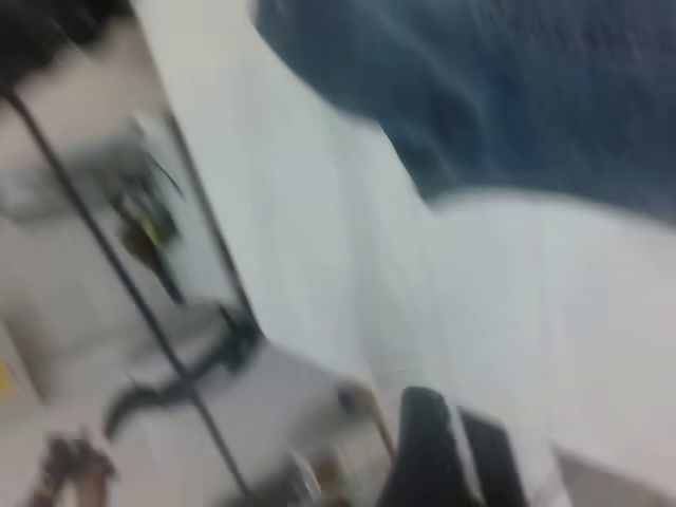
[request] Which object has the greater depth, the surface at x=507, y=416 or the surface at x=432, y=438?
(A) the surface at x=432, y=438
(B) the surface at x=507, y=416
[reply] B
[request] what is distance of the surface at x=534, y=425 to the camera
(A) 338 mm
(B) 511 mm
[reply] B
[request] How far away does the surface at x=515, y=418 sit from the point where this was shot?
(A) 532 mm
(B) 273 mm
[reply] A
[request] I'm wondering how far the surface at x=534, y=425 is from the surface at x=432, y=438.
(A) 445 mm
(B) 316 mm
[reply] A
[request] Measure the surface at x=515, y=418 to the surface at x=507, y=416, straight line. Use millimeters.
[reply] 13 mm.
